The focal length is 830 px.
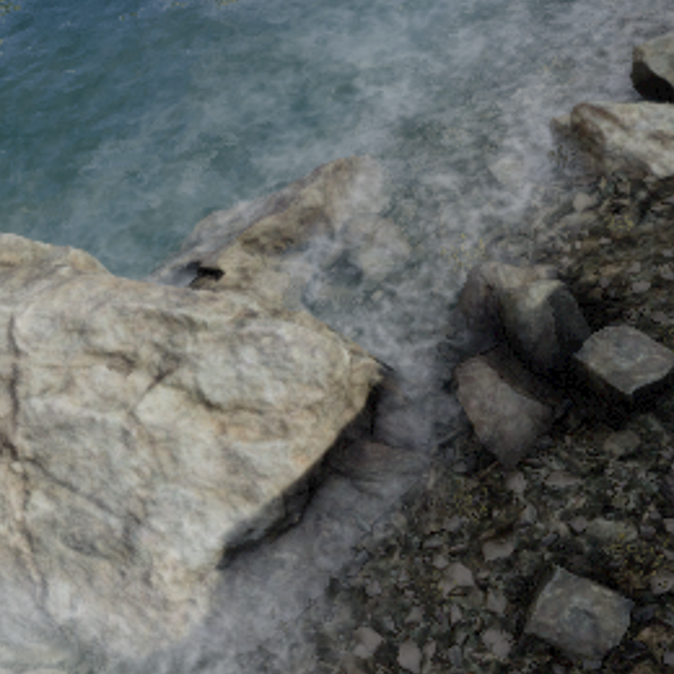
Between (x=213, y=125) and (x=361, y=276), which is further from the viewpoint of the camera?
(x=213, y=125)

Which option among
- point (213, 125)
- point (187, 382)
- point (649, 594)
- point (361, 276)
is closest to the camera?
point (649, 594)

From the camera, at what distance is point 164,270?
10939mm

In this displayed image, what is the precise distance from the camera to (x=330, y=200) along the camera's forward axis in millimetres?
10933

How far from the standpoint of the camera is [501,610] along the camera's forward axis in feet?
25.5

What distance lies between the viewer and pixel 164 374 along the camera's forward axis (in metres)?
8.19

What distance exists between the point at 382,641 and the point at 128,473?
2.80 metres

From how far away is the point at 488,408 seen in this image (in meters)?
8.62

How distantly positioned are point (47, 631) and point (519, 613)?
15.8 feet

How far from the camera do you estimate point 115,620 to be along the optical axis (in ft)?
27.6

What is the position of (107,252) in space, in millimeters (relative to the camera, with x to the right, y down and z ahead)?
(-3799, -1394, 13120)

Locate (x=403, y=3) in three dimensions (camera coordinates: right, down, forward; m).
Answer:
(1.07, -6.09, 15.51)

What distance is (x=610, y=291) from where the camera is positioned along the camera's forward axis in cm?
956

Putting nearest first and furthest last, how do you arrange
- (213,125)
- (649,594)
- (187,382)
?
(649,594) < (187,382) < (213,125)

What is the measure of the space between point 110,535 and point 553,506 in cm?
421

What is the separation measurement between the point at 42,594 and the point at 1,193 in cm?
854

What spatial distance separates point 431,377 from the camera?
31.7ft

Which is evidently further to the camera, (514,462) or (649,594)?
(514,462)

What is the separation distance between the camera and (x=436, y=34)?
14.5 metres

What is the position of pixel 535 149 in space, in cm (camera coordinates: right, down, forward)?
(239, -245, 1143)

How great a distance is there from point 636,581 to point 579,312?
271 cm

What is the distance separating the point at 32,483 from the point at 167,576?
172 cm

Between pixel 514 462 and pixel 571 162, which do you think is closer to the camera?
pixel 514 462
